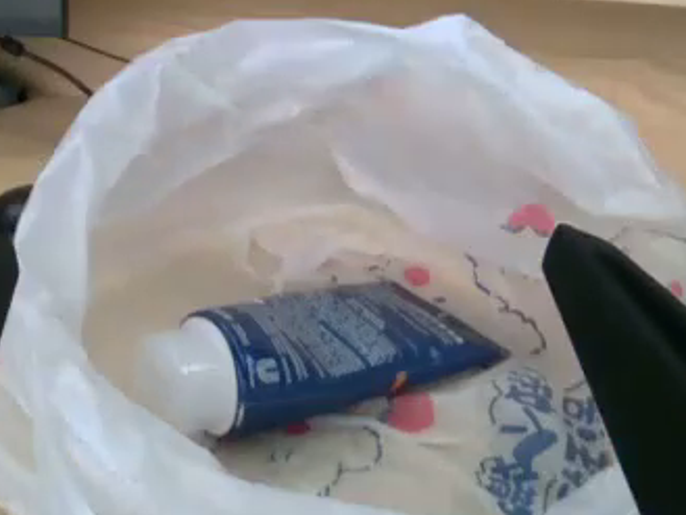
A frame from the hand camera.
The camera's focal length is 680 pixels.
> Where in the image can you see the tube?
column 322, row 353
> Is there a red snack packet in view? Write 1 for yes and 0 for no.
0
